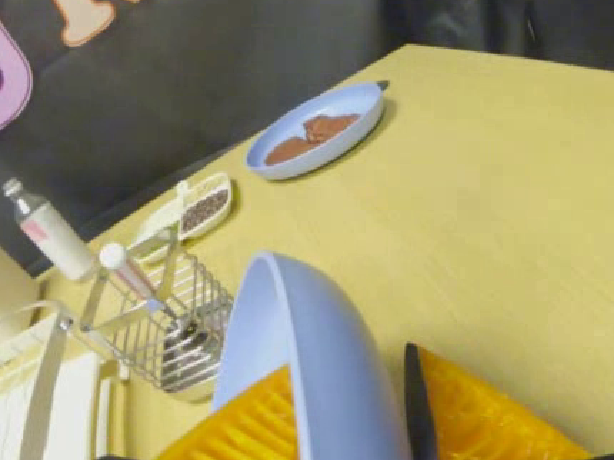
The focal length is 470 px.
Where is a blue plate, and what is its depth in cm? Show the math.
Position in the image: (349, 93)
Endpoints: (253, 170), (382, 93)
Size in pixels = sqrt((382 - 253)^2 + (170 - 93)^2) = 150 px
True size ≈ 21.2 cm
Distance from the camera = focal length * true size / size in pixels = 470 * 21.2 / 150 = 66.4 cm
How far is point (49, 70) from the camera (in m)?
0.780
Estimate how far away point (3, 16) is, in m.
0.692
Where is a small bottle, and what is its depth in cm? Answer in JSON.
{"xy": [39, 219], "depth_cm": 54.6}
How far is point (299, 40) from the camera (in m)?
0.905
